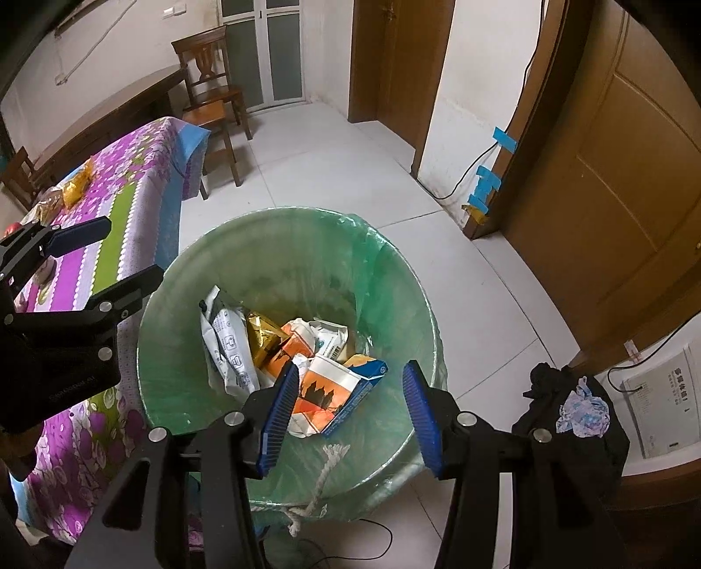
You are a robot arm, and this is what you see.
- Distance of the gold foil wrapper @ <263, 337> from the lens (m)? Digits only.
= 0.292
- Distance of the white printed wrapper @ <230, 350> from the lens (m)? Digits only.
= 0.243
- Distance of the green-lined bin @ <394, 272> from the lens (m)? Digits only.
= 0.227
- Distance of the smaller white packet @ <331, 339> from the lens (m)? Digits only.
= 0.321
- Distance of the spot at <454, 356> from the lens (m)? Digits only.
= 0.949
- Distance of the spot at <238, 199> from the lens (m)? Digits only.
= 1.318
